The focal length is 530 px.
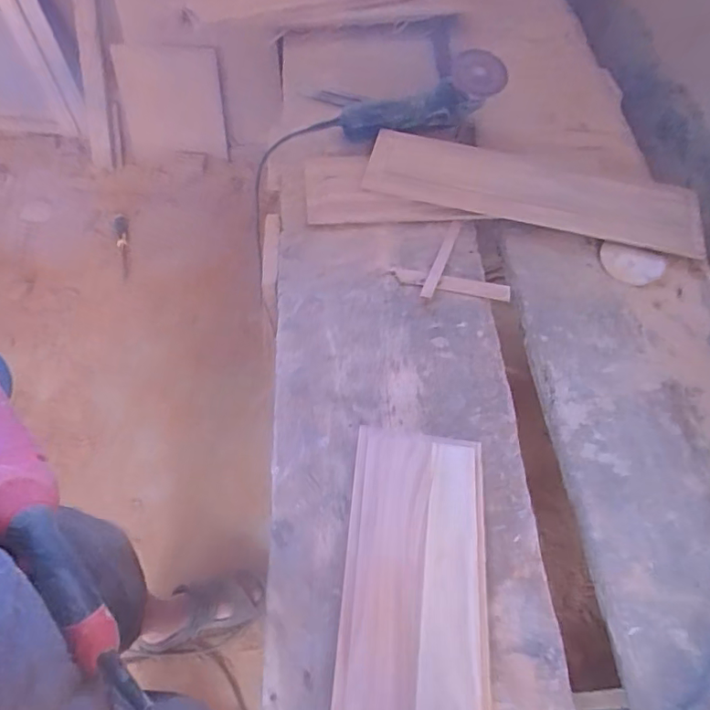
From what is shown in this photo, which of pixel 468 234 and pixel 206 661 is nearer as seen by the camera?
pixel 468 234

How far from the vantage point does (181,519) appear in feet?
4.206

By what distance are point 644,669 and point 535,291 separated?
1.623ft

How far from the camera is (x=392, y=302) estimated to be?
0.778 metres

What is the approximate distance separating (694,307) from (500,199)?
1.119 feet

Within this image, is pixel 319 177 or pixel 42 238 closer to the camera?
pixel 319 177

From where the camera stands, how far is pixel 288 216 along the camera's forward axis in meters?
0.875

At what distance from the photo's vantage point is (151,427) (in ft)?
4.667

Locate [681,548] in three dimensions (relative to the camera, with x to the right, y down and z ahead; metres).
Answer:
(0.372, 0.221, 0.593)

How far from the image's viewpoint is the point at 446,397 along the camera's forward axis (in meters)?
0.690

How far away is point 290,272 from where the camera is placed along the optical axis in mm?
798

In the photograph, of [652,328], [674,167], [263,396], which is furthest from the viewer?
[263,396]

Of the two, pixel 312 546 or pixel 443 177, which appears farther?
pixel 443 177

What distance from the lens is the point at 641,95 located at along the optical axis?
1.187m

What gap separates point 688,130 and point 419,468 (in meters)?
0.946

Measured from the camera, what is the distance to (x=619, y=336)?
2.477 feet

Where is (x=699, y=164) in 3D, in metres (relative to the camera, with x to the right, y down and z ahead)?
(0.685, -0.379, 1.049)

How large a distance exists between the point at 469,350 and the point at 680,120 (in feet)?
2.489

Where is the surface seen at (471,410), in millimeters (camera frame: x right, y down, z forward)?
(152, 72, 683)

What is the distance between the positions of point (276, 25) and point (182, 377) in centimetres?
93.5

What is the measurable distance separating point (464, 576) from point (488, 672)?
0.300ft

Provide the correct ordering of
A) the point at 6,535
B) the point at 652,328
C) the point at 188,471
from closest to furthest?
the point at 6,535, the point at 652,328, the point at 188,471

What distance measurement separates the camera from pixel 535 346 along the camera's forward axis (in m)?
0.757
